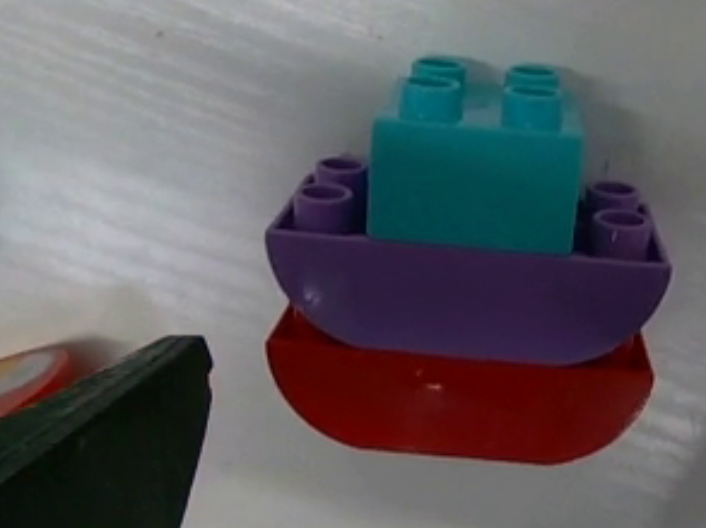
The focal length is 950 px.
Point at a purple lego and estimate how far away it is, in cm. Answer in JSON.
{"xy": [381, 295], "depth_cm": 14.9}
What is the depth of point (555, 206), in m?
0.143
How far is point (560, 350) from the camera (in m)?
0.151
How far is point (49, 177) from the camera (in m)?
0.177
